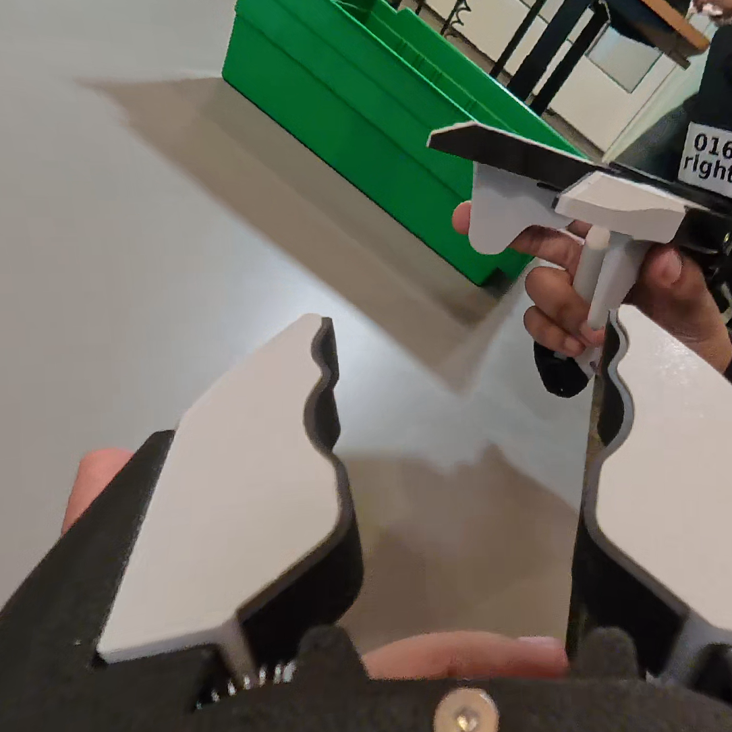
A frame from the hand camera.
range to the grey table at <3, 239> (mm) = 249
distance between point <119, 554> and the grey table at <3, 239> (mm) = 215
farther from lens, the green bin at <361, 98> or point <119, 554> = green bin at <361, 98>
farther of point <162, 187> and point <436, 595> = point <162, 187>
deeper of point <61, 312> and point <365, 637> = point <61, 312>
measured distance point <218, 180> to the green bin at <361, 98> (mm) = 128
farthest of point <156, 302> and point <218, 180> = point <218, 180>
